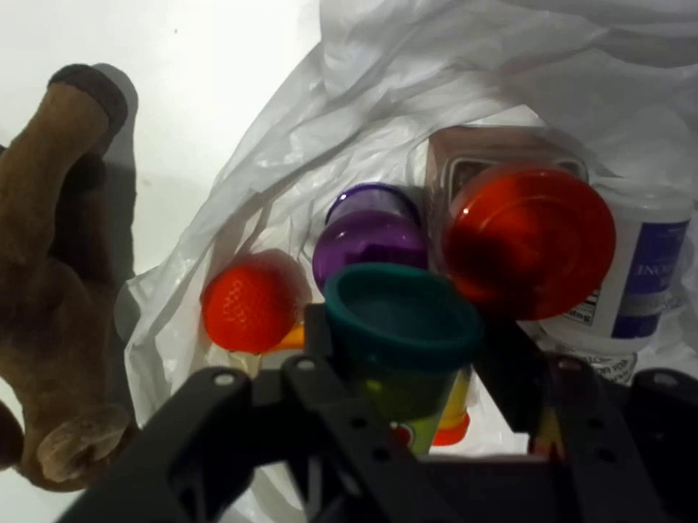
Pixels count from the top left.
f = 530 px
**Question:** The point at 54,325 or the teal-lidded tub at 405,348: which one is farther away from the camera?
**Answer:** The point at 54,325.

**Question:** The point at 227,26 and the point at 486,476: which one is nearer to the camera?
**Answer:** The point at 486,476.

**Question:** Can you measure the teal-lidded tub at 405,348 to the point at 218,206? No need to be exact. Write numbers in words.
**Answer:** Ten centimetres.

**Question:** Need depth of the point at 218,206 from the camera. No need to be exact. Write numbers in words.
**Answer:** Twenty-one centimetres.

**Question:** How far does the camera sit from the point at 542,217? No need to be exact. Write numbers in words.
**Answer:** Fourteen centimetres.

